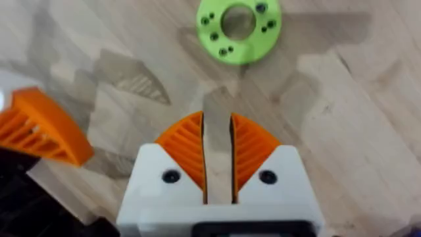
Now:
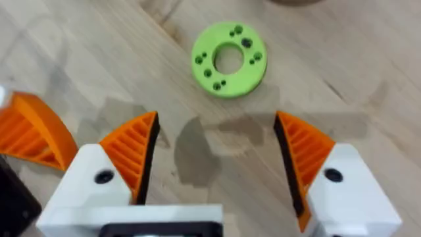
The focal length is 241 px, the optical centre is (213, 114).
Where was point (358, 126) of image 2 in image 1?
[359, 102]
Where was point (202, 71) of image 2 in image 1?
[208, 34]
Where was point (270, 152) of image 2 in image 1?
[269, 119]
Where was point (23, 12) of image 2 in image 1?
out of view
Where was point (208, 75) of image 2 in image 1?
[214, 38]
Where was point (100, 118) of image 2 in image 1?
[97, 71]
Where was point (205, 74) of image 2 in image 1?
[211, 38]
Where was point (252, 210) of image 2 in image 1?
hidden
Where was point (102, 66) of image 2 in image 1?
[94, 11]
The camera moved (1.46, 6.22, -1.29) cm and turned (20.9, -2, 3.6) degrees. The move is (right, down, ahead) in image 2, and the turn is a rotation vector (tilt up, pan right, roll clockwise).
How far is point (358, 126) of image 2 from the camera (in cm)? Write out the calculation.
Same point in image 1: (359, 102)
Lens distortion: small
Without the rotation = (359, 102) rotated by (-20.9, 2, -3.6) degrees = (379, 183)
Shift in y = 183 − 126 = 57 px
Pixels from centre = 183 − 114 = 69 px
Depth = (focal length × move down − pixels from centre × move ahead) / shift = (241 × 6.22 − 69 × (-1.29)) / 57 = (1499.02 − (-89.01)) / 57 = 1588.03 / 57 = 27.9 cm
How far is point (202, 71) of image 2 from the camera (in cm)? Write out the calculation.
Same point in image 1: (208, 34)
Lens distortion: small
Without the rotation = (208, 34) rotated by (-20.9, 2, -3.6) degrees = (214, 125)
Shift in y = 125 − 71 = 54 px
Pixels from centre = 125 − 114 = 11 px
Depth = (focal length × move down − pixels from centre × move ahead) / shift = (241 × 6.22 − 11 × (-1.29)) / 54 = (1499.02 − (-14.19)) / 54 = 1513.21 / 54 = 28.0 cm
